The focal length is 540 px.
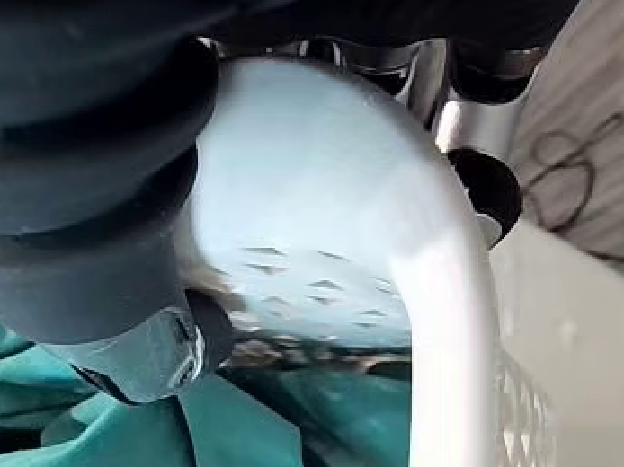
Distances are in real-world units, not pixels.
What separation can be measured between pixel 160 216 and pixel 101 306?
1.6 centimetres

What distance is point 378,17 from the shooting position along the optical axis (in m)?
0.080

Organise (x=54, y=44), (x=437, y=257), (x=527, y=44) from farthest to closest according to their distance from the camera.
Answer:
(x=527, y=44), (x=437, y=257), (x=54, y=44)

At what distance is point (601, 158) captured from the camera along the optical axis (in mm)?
1202

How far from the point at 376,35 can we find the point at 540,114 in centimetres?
155.1

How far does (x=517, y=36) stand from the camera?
0.091m

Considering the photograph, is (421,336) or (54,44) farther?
(421,336)

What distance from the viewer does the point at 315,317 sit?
0.110 meters

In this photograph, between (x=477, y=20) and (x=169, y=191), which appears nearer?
(x=169, y=191)

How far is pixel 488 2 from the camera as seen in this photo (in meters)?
0.081

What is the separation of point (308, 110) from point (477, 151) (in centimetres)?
6.9

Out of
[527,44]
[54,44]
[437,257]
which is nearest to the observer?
[54,44]

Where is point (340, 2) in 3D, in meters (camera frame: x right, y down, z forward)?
(0.004, -0.028, 0.074)

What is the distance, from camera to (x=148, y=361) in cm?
8.9

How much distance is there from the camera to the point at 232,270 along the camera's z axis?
0.086 m

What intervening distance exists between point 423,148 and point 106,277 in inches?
1.67

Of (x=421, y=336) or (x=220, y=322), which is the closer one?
(x=421, y=336)

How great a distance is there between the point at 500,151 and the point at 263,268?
7.1 centimetres

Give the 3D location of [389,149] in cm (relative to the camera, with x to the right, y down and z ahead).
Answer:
(1.0, -1.0, 7.1)

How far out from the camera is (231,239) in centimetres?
7.7

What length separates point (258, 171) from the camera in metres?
0.069

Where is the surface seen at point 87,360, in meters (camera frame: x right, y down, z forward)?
(-0.034, 0.019, 0.081)

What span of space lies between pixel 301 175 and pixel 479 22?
0.123 ft
